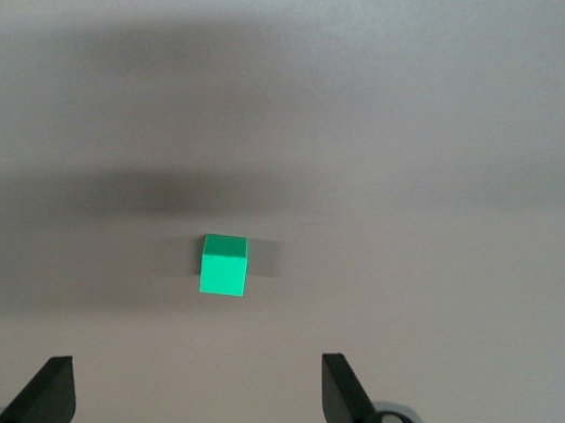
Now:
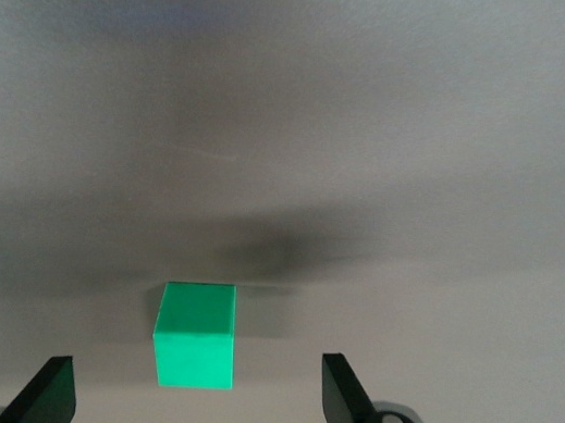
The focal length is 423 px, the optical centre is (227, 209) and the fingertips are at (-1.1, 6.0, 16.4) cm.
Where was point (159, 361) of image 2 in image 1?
[202, 273]
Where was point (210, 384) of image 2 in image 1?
[230, 291]
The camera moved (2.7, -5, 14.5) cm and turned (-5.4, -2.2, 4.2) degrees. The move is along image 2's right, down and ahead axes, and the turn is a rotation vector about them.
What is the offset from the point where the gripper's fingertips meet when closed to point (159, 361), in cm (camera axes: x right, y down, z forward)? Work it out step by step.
Same point in image 1: (202, 273)
Lens distortion: small
Without the rotation = (202, 273) rotated by (5.4, 2.2, -4.2) degrees = (222, 234)
Parallax in y = 234 - 361 = -127 px
Pixels from centre = 234 - 209 = 25 px
Depth = (focal length * move down - pixels from centre * move ahead) / parallax = (423 * (-5) - 25 * 14.5) / (-127) = (-2115 - 362.5) / (-127) = -2477.5 / (-127) = 19.5 cm
Right of the camera = (x - centre x) * depth / focal length = (159 - 227) * 19.5 / 423 = -3.1 cm
Down from the camera = (y - centre y) * depth / focal length = (361 - 209) * 19.5 / 423 = 7.0 cm
Offset = (right, down, depth) - fingertips = (-3.1, 7.0, 19.5) - (-1.1, 6.0, 16.4) = (-2.0, 1.0, 3.1) cm
Between the fingers? no
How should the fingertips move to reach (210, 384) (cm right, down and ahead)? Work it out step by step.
Same point in image 1: (230, 291)
Lens distortion: small
Without the rotation = (230, 291) rotated by (5.4, 2.2, -4.2) degrees = (251, 249)
Parallax in y = 249 - 384 = -135 px
Pixels from centre = 249 - 209 = 40 px
Depth = (focal length * move down - pixels from centre * move ahead) / parallax = (423 * (-5) - 40 * 14.5) / (-135) = (-2115 - 580) / (-135) = -2695 / (-135) = 20.0 cm
Right of the camera = (x - centre x) * depth / focal length = (210 - 227) * 20.0 / 423 = -0.8 cm
Down from the camera = (y - centre y) * depth / focal length = (384 - 209) * 20.0 / 423 = 8.3 cm
Offset = (right, down, depth) - fingertips = (-0.8, 8.3, 20.0) - (-1.1, 6.0, 16.4) = (0.3, 2.3, 3.6) cm
Between the fingers? no
